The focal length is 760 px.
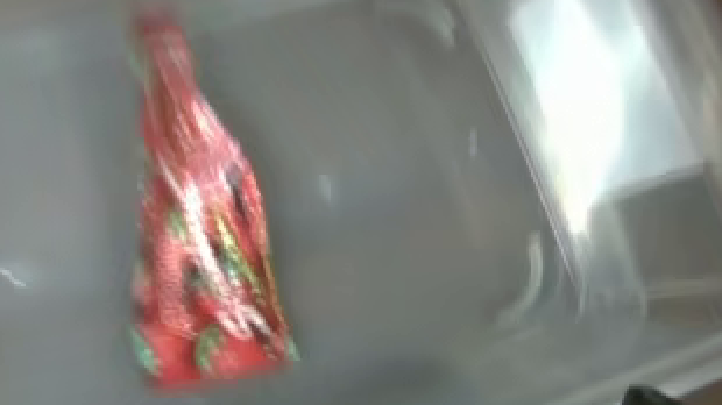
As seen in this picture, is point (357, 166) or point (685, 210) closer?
point (685, 210)

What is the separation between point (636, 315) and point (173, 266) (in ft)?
0.555

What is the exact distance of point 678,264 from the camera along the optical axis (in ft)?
0.844

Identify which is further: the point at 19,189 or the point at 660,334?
the point at 660,334

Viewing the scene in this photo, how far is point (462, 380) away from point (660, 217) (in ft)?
0.275

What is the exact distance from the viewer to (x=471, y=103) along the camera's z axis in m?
0.296

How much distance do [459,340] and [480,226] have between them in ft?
0.141

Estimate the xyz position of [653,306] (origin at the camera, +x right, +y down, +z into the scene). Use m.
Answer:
(0.099, 0.035, 0.281)

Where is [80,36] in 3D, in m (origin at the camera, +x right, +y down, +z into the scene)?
(-0.103, -0.061, 0.263)

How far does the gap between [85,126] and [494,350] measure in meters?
0.166

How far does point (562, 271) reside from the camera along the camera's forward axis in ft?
0.971

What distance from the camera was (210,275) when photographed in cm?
23.6

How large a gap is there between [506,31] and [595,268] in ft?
0.308

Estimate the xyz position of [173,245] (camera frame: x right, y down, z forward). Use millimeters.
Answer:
(-59, 13, 231)

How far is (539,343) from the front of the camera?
0.941ft

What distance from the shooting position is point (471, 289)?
286 mm

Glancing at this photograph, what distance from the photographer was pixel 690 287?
0.254 metres

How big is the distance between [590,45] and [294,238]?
0.119 meters

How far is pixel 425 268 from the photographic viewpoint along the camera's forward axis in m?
0.283

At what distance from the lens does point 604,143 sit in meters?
0.267
